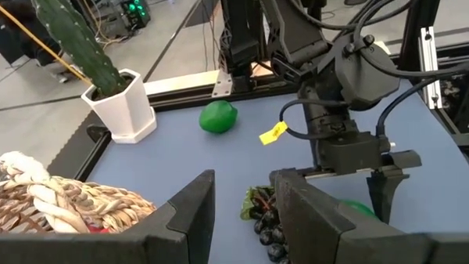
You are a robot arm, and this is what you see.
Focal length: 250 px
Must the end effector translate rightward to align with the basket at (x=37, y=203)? No.
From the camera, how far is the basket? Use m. 0.095 metres.
